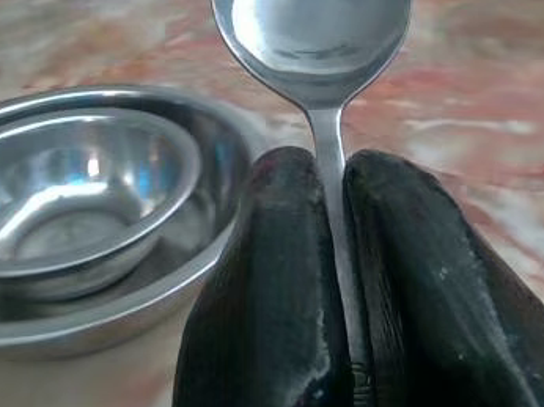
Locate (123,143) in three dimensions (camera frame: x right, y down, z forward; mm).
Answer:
(-68, -27, 288)

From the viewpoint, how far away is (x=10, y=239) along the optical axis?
269mm

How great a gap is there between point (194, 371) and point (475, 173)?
11.25 inches

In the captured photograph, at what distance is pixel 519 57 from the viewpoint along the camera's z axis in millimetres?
442

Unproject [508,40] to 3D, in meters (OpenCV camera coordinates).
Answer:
(0.178, -0.122, 0.467)

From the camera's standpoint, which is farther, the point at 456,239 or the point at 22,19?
the point at 22,19

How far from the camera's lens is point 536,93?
1.290 feet

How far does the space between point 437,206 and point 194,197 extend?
0.183 m

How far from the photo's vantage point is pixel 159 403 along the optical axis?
0.218m

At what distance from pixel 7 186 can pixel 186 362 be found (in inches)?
9.38

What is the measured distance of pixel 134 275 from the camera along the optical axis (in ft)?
0.768

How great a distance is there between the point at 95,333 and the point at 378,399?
0.143m

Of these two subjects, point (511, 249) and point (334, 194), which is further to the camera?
point (511, 249)

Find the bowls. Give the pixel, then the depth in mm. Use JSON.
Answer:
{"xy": [44, 197], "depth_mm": 284}

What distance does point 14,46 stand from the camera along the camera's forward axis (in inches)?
19.72

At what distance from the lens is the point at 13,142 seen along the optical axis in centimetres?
28.2

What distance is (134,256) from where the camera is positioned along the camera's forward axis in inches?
9.00

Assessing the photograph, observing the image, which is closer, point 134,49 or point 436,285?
point 436,285
